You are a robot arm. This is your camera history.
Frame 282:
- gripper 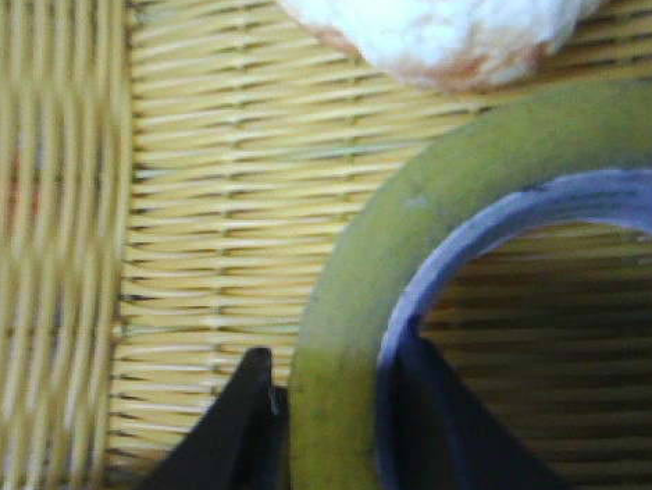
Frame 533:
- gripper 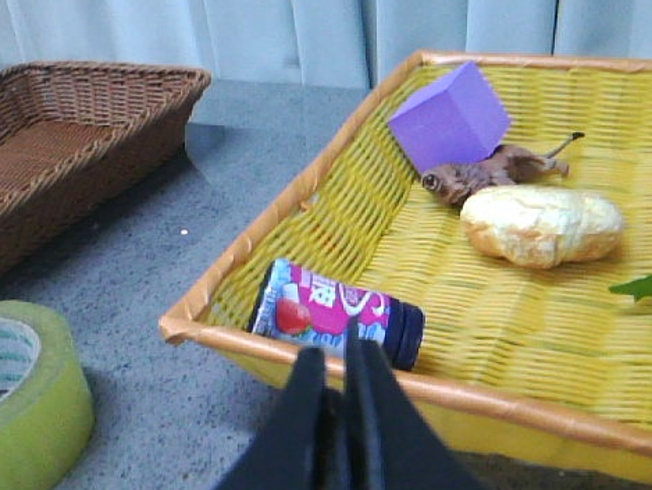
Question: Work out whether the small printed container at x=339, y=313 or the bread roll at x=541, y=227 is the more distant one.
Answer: bread roll

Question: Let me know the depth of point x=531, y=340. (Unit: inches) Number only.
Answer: 14.8

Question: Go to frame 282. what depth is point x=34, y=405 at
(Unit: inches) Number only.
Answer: 7.3

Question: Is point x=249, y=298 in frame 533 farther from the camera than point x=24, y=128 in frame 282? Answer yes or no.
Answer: yes

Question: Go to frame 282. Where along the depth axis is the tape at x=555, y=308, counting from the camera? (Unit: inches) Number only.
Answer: 6.5

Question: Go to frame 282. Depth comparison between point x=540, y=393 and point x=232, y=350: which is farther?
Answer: point x=232, y=350

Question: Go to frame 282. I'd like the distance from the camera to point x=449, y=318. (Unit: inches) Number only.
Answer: 6.7

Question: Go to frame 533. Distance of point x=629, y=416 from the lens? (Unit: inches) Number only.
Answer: 12.8

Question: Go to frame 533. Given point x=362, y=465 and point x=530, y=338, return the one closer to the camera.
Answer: point x=362, y=465

